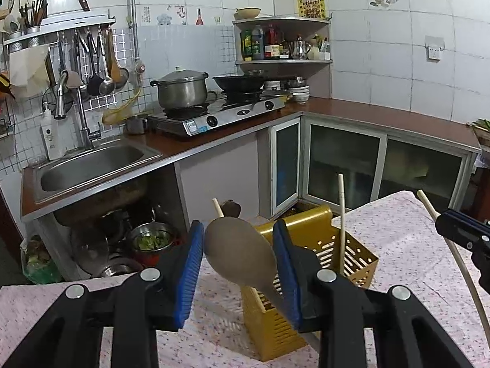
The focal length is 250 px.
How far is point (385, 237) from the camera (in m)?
0.44
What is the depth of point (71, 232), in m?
1.19
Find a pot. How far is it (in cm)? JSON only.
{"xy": [183, 88], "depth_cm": 111.5}
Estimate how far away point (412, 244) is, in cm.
40.6
